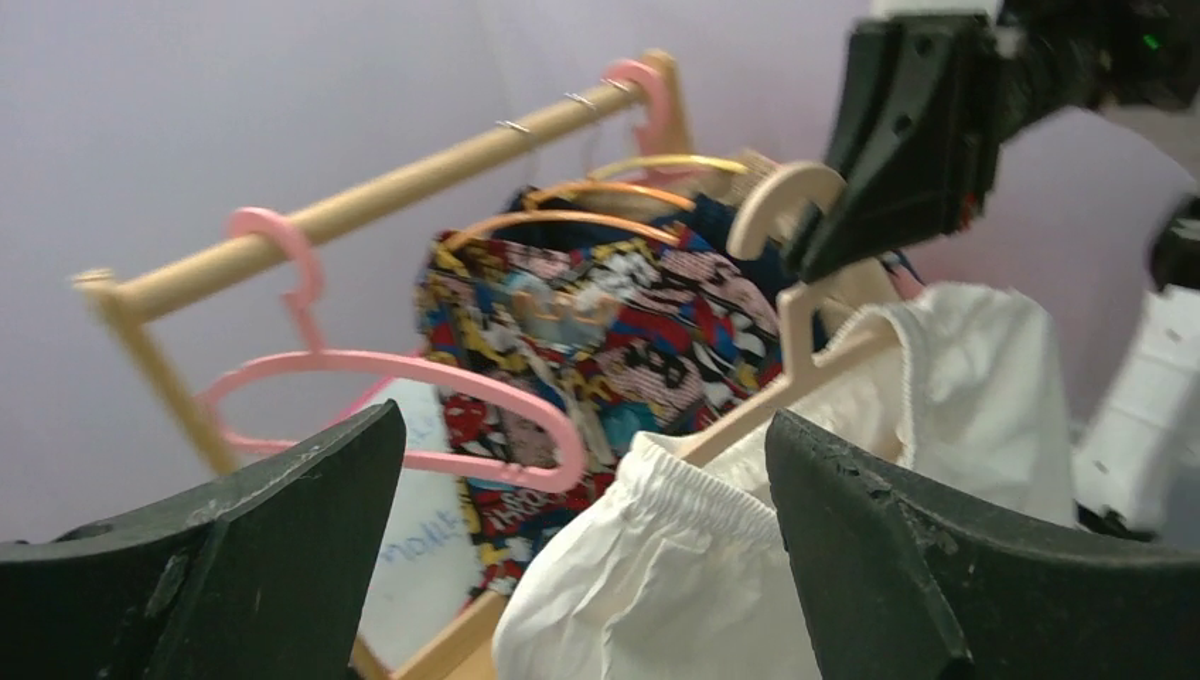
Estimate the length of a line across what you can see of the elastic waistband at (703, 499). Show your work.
Actual size ≈ 2.8 cm
Edge pixels: (689, 528), (714, 477)
Apparent size = √((714 - 689)² + (528 - 477)²) = 57 px
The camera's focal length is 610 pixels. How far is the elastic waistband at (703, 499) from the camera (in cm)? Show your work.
Depth = focal length × actual size / apparent size = 610 × 2.8 / 57 = 30.0 cm
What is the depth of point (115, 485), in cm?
64.3
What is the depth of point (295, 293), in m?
0.43
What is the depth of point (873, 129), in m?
0.29
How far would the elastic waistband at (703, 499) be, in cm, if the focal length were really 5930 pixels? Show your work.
Depth = focal length × actual size / apparent size = 5930 × 2.8 / 57 = 291.3 cm
